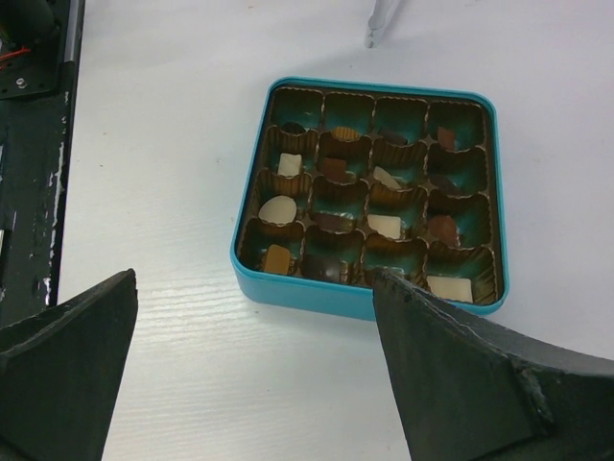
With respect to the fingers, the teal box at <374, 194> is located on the right.
